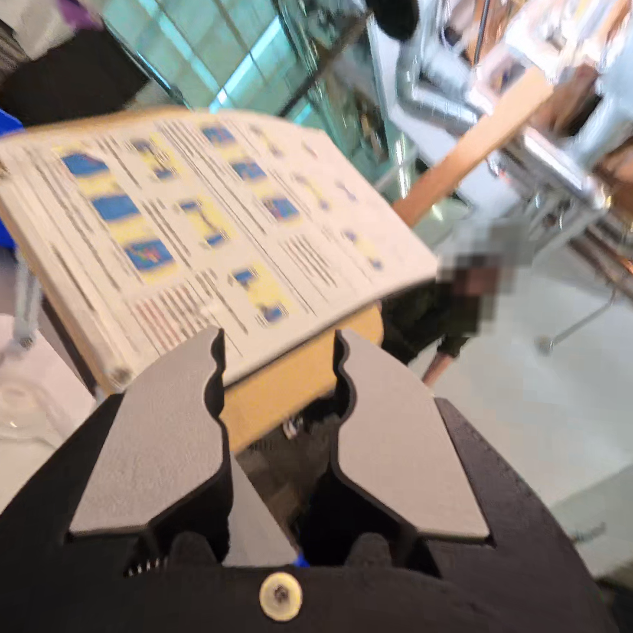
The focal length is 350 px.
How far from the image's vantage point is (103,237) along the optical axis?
274 mm

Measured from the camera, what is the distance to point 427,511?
64 mm

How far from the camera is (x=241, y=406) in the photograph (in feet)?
0.791

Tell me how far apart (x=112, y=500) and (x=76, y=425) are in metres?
0.367

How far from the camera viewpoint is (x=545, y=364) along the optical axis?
13.271 feet

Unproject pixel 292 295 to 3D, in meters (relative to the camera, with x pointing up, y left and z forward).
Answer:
(0.015, 0.024, 0.308)

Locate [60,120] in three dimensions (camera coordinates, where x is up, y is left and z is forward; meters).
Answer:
(0.591, 0.797, 1.072)

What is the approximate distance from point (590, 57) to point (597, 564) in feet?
20.092

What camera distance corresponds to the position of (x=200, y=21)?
5.154 metres

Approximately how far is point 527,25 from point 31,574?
3094mm

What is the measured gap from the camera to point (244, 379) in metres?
0.253

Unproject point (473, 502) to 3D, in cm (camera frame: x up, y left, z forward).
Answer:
(-3.6, -2.9, 6.6)

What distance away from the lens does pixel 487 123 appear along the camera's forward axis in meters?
2.605

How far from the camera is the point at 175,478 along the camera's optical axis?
64 millimetres

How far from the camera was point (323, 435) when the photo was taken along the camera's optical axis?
289.7 centimetres

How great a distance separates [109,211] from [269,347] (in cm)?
18.0
